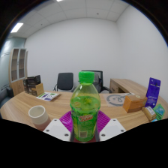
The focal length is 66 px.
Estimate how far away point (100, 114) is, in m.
0.11
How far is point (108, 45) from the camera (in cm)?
138.5
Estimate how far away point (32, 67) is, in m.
1.62
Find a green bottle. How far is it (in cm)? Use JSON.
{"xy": [85, 107], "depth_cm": 9.1}
